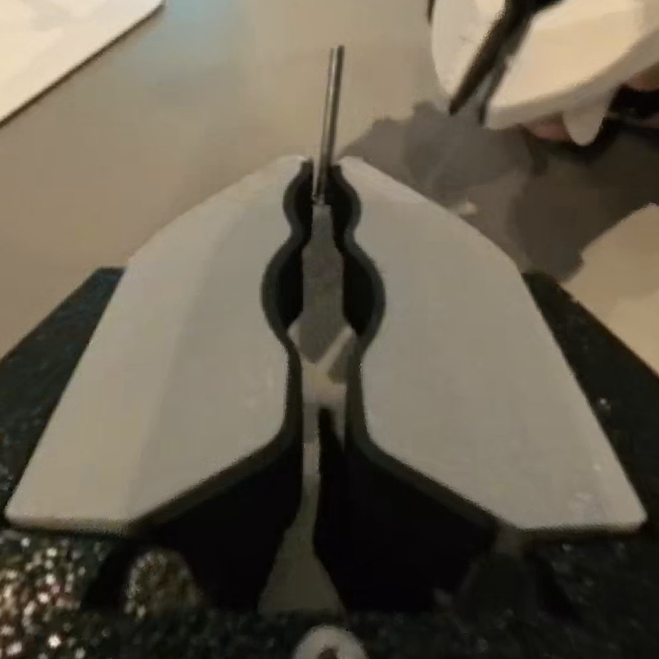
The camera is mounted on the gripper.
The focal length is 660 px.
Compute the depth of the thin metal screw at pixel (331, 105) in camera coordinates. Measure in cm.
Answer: 14.5
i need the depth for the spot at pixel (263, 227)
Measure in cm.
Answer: 10.4
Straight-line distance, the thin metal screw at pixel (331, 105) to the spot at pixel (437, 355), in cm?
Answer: 8.3
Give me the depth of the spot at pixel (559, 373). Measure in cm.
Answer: 8.2
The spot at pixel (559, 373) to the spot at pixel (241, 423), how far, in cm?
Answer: 3.8
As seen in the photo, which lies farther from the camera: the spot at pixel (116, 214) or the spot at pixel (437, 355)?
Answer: spot at pixel (116, 214)
